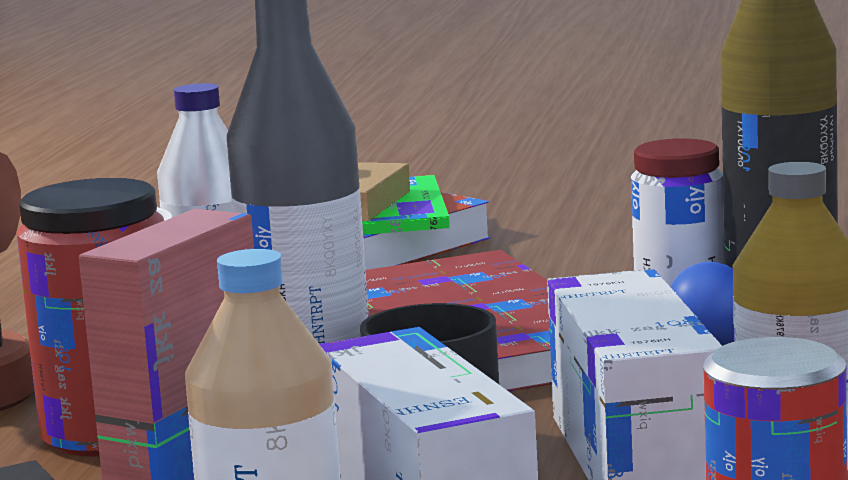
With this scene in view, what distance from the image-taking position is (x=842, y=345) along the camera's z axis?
1095 millimetres

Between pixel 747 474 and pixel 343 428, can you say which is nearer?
pixel 747 474

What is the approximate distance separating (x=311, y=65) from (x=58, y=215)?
0.171 meters

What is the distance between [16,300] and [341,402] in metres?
0.563

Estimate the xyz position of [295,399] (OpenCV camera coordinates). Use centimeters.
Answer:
(-6.0, 7.4, 96.4)

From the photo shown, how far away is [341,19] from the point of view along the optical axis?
282.1 cm

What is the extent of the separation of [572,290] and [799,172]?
0.576ft

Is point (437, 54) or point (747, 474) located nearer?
point (747, 474)

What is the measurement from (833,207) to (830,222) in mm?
296

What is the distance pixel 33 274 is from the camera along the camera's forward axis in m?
1.223

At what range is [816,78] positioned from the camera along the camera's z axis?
1353mm

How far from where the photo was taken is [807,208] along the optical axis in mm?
1093

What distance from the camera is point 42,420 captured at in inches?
49.40

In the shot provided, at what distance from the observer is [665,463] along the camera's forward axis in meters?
1.105

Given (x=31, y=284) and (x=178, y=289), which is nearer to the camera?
(x=178, y=289)

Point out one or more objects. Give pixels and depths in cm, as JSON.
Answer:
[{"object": "jar", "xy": [677, 206], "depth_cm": 140.1}, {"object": "bottle", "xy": [260, 383], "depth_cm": 95.8}]

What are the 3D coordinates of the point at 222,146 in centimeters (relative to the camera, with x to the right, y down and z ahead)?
(-13.4, -6.2, 138.6)

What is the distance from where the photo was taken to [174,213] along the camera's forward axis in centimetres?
138.8
